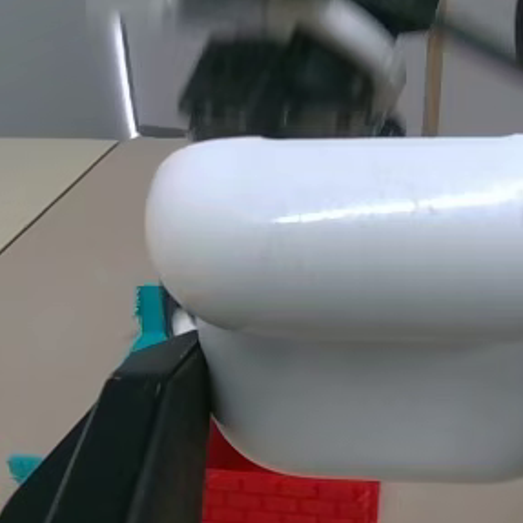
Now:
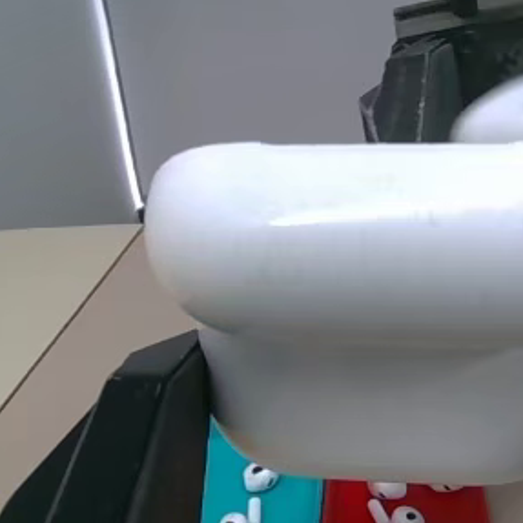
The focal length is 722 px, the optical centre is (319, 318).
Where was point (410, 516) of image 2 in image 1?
hidden
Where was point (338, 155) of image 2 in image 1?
on the gripper
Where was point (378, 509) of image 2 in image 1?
hidden
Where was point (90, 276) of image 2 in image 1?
[62, 181]
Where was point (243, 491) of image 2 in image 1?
hidden
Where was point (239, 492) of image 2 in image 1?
hidden
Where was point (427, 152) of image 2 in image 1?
on the gripper
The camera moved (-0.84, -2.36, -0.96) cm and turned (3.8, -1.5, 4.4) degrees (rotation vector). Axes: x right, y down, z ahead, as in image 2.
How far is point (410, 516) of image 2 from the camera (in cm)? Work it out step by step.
Same point in image 1: hidden, so can't triangulate
Depth ~ 31.8 cm
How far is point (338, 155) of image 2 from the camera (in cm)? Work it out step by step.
Same point in image 1: it moves with the camera, so can't triangulate
Depth ~ 8.0 cm
